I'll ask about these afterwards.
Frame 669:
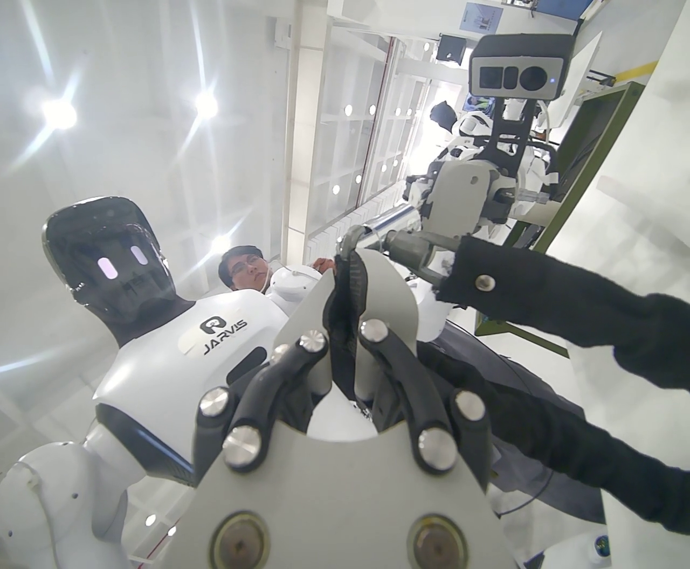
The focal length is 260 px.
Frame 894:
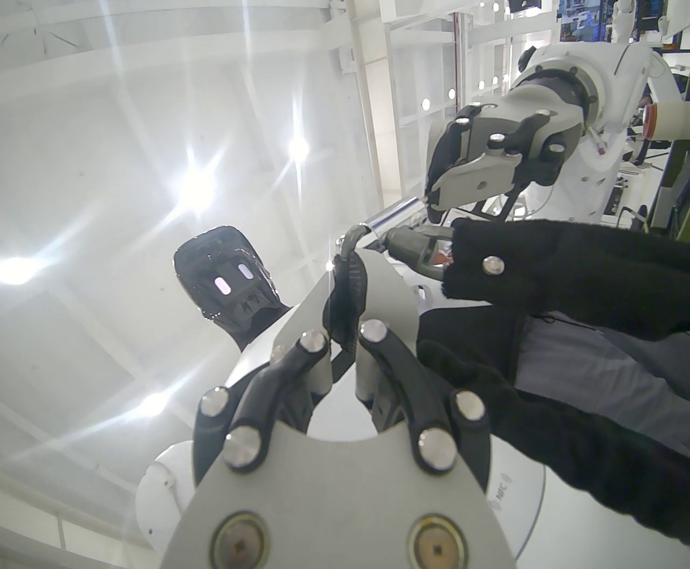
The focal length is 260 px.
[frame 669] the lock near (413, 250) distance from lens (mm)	125
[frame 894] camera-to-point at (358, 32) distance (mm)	4079
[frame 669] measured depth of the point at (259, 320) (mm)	404
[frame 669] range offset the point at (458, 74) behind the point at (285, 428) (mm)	5105
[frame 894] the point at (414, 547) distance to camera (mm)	42
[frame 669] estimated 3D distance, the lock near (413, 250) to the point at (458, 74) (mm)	6954
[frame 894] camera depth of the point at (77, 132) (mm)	2741
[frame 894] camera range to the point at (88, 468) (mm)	3202
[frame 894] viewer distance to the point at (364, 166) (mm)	4814
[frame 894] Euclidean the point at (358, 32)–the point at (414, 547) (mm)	5745
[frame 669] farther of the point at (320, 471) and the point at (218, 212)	point at (218, 212)
